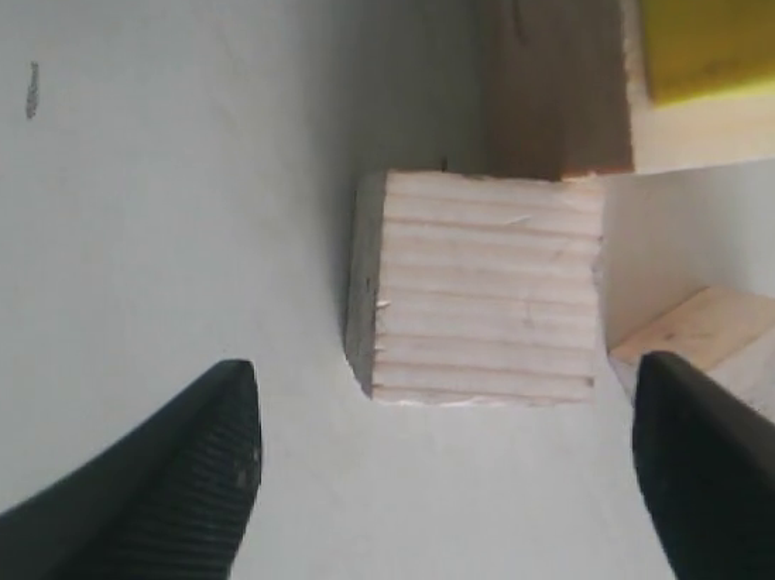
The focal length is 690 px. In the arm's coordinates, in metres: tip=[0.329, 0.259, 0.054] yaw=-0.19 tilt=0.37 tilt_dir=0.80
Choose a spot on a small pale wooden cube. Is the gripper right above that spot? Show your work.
Small pale wooden cube: pixel (475, 297)
Going straight down, the gripper lands at: (418, 367)
Offset right in the picture ≈ 0.012 m
Offset up in the picture ≈ 0.015 m
Picture right, in the arm's axes = (cos(yaw), sin(yaw)) = (cos(-0.19), sin(-0.19)) = (0.982, -0.189)
Picture up, in the arm's axes = (-sin(yaw), cos(yaw)) = (0.189, 0.982)
Move = offset right * picture right + offset up * picture up = 0.012 * (0.982, -0.189) + 0.015 * (0.189, 0.982) = (0.015, 0.012) m
New position = tip + move = (0.329, 0.259) + (0.015, 0.012) = (0.344, 0.271) m
Length of the move = sqrt(0.015^2 + 0.012^2) = 0.019 m
Lined up (within 0.02 m)? 0.019 < 0.02, so yes
